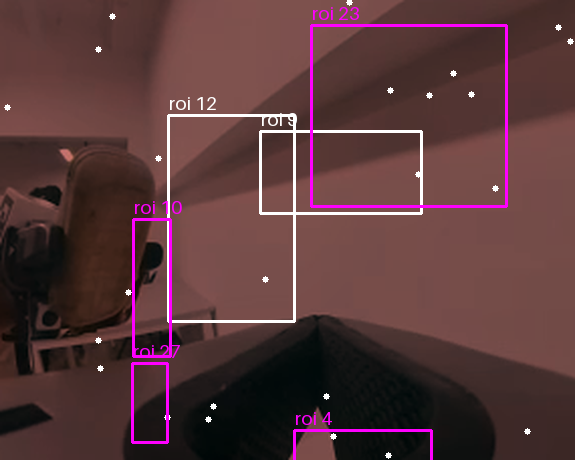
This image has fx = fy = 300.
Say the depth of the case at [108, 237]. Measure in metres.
0.226 m
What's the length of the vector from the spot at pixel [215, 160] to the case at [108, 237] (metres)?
1.207 m
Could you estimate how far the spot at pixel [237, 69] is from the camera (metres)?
0.791 m
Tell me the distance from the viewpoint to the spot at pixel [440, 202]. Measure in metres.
0.509 m
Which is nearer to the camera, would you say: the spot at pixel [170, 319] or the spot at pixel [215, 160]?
the spot at pixel [215, 160]
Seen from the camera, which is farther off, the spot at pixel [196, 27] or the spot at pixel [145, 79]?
the spot at pixel [145, 79]
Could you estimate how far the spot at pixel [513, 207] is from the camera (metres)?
0.394 m
